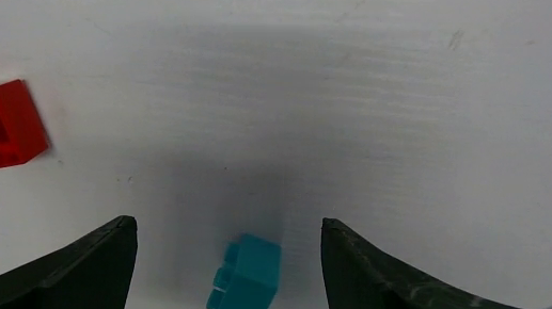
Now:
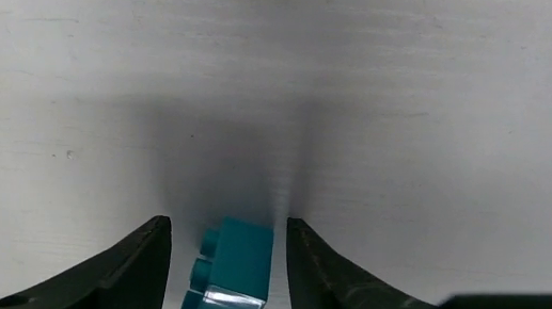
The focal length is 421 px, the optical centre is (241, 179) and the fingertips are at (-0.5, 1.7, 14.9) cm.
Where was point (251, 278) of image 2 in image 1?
[264, 281]
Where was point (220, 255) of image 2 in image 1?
[240, 262]
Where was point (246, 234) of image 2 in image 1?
[260, 248]
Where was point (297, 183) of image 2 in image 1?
[301, 209]
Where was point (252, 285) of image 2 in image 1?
[265, 286]
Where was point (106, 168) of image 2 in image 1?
[156, 193]
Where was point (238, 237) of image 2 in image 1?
[254, 249]
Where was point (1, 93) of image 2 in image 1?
[89, 131]
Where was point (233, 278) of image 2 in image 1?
[250, 280]
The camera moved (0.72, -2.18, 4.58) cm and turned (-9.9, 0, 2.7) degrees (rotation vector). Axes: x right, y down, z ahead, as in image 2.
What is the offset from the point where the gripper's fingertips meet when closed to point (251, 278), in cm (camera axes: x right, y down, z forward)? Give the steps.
Match in image 1: (264, 281)
Lens distortion: small
Corrected for the turn = (264, 281) rotated by (9.9, 0, -2.7) degrees = (266, 205)
Shift in y = 205 − 278 = -73 px
Pixels from centre = 205 − 179 = 26 px
Depth = (focal length × move down − pixels from centre × move ahead) ÷ shift = (421 × (-2.18) − 26 × 4.58) ÷ (-73) = (-917.78 − 119.08) ÷ (-73) = -1036.86 ÷ (-73) = 14.2 cm
Right of the camera = (x − centre x) × depth ÷ focal length = (251 − 241) × 14.2 ÷ 421 = 0.3 cm
Down from the camera = (y − centre y) × depth ÷ focal length = (278 − 179) × 14.2 ÷ 421 = 3.3 cm
Offset = (right, down, depth) − fingertips = (0.3, 3.3, 14.2) − (-0.5, 1.7, 14.9) = (0.8, 1.6, -0.7) cm
Between the fingers? yes
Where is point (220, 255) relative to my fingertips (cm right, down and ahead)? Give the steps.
Match in image 1: (240, 262)
Lens distortion: small
Corrected for the turn = (240, 262) rotated by (9.9, 0, -2.7) degrees = (242, 188)
Shift in y = 188 − 255 = -67 px
Pixels from centre = 188 − 179 = 9 px
Depth = (focal length × move down − pixels from centre × move ahead) ÷ shift = (421 × (-2.18) − 9 × 4.58) ÷ (-67) = (-917.78 − 41.22) ÷ (-67) = -959 ÷ (-67) = 14.3 cm
Right of the camera = (x − centre x) × depth ÷ focal length = (220 − 241) × 14.3 ÷ 421 = -0.7 cm
Down from the camera = (y − centre y) × depth ÷ focal length = (255 − 179) × 14.3 ÷ 421 = 2.6 cm
Offset = (right, down, depth) − fingertips = (-0.7, 2.6, 14.3) − (-0.5, 1.7, 14.9) = (-0.2, 0.9, -0.6) cm
Between the fingers? yes
